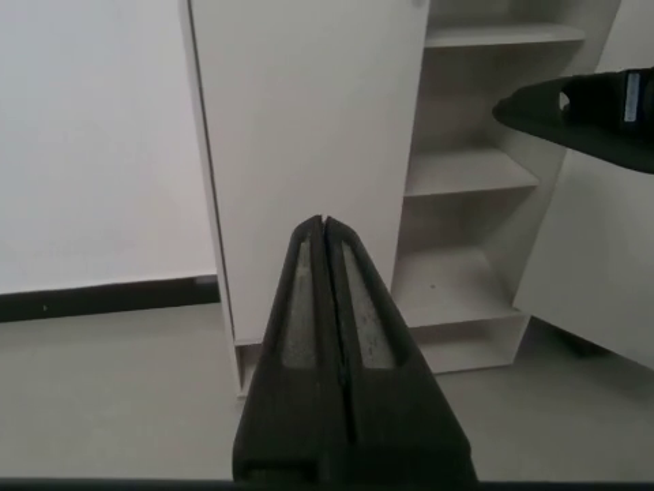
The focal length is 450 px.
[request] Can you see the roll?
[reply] nope
